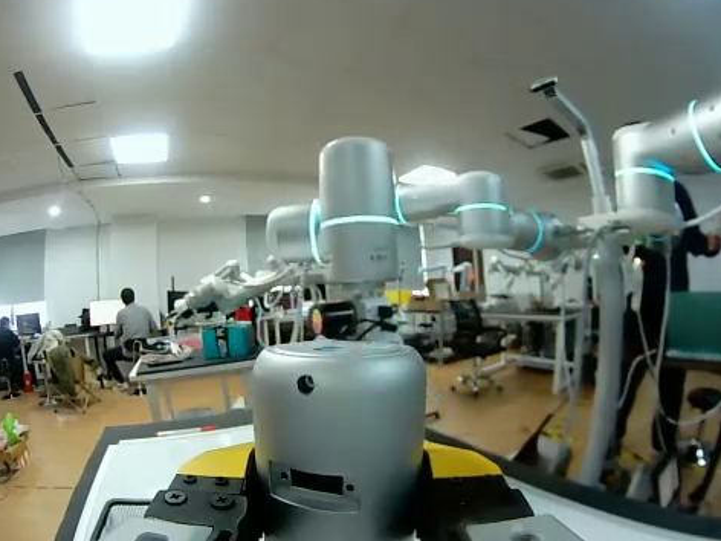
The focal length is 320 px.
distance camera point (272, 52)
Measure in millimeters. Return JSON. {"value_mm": 1754}
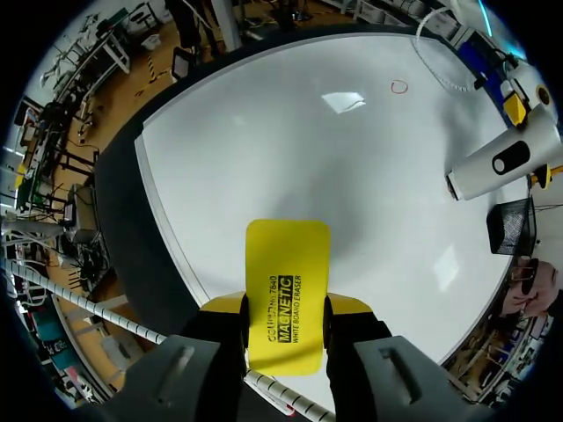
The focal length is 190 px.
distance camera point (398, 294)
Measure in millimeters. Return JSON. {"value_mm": 166}
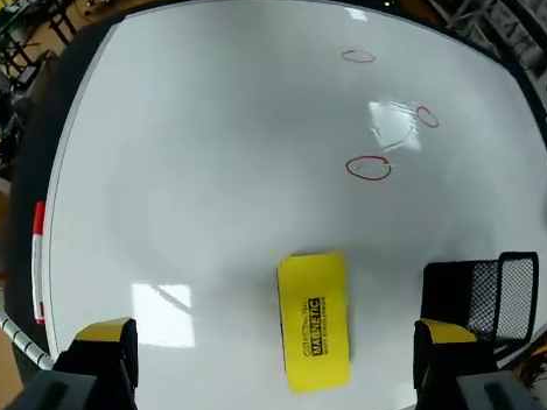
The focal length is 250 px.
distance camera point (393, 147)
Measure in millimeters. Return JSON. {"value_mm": 231}
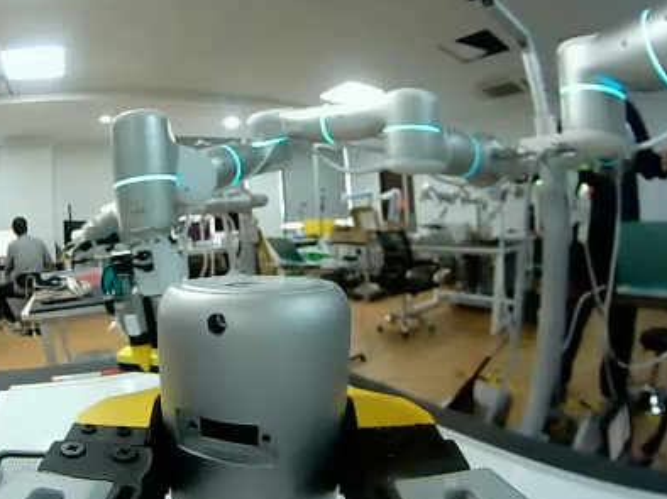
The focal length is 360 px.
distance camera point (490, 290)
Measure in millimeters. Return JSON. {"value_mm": 3419}
